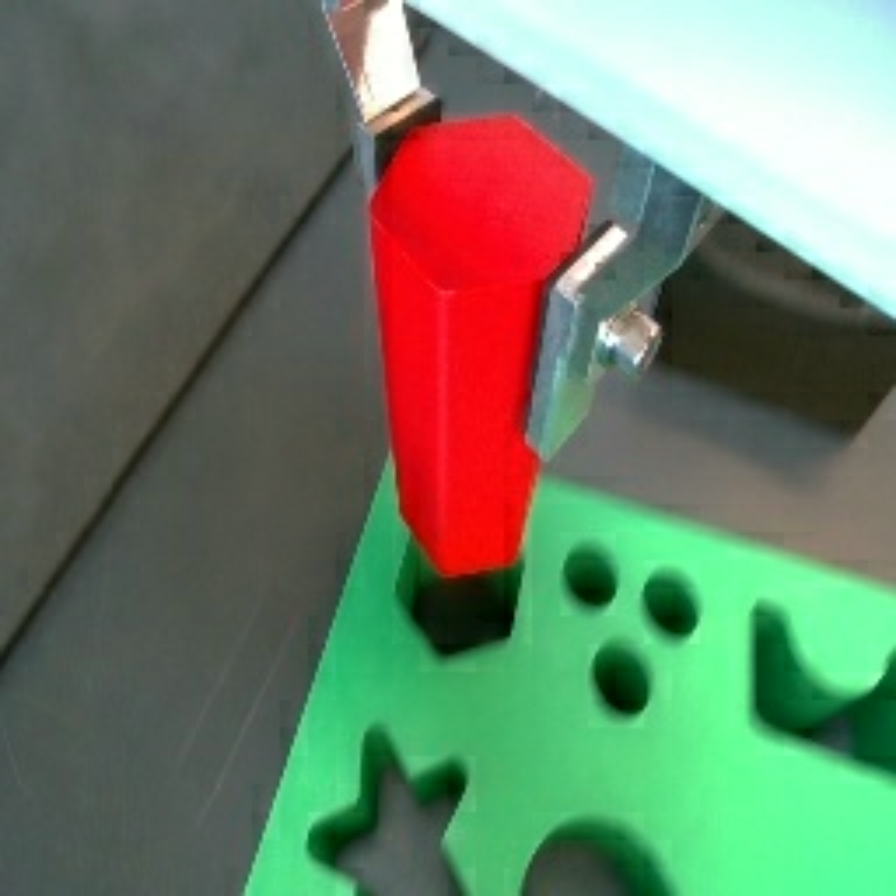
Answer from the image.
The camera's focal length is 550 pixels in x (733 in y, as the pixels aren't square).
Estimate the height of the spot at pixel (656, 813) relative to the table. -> Its height is 4.8 centimeters.
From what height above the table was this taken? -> The camera is at 25.0 centimeters.
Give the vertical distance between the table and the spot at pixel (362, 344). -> Its height is 0.0 centimeters.
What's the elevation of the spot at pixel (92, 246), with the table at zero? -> It's 6.3 centimeters up.
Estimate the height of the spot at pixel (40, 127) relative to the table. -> Its height is 10.0 centimeters.
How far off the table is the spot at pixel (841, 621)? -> Its height is 4.7 centimeters.
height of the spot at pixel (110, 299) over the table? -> Its height is 4.6 centimeters.
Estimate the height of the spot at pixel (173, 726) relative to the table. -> Its height is 0.0 centimeters.
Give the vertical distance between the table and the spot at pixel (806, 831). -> Its height is 4.8 centimeters.
